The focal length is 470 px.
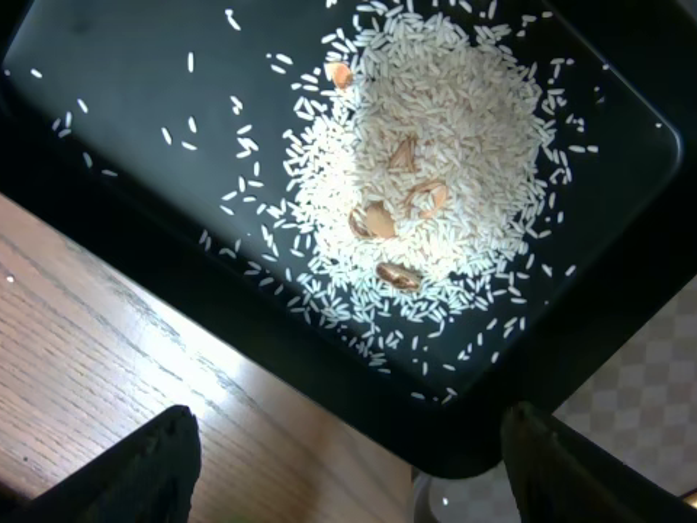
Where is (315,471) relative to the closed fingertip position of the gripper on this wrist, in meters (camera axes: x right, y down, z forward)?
(-0.016, 0.079, 0.157)

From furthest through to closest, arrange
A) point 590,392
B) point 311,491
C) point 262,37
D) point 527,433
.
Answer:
point 311,491
point 590,392
point 262,37
point 527,433

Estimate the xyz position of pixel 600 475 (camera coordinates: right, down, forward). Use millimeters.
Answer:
(33, 28, 61)

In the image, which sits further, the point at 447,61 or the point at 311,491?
the point at 311,491

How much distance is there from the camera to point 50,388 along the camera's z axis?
23.4cm

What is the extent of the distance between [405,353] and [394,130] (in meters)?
0.10

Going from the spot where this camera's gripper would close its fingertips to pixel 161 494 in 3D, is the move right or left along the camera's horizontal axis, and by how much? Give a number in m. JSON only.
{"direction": "left", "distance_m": 0.032}

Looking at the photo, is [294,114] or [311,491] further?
[311,491]

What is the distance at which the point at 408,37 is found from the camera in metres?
0.18

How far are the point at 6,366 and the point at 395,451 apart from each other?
0.635 feet

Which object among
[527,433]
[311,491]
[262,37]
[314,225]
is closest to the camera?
[527,433]

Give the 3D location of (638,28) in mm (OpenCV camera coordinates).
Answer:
(104, -84, 168)

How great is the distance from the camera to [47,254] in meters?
0.21

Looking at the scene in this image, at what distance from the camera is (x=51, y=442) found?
24.4cm

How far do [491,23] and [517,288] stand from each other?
0.11 metres

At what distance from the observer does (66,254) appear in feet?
0.70

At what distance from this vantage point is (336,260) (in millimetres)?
212

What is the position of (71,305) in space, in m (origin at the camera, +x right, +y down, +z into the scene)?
(-0.131, 0.021, 0.221)

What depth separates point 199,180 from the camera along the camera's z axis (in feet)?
0.66

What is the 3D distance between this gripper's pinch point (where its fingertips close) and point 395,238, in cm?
12.2

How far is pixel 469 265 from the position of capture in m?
0.21

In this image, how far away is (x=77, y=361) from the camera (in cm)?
23.0

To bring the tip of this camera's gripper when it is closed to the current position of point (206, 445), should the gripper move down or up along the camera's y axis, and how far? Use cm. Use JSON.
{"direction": "down", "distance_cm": 6.3}

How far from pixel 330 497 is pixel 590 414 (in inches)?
5.68

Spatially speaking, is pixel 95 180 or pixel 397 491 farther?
pixel 397 491

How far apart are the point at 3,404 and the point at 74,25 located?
187 mm
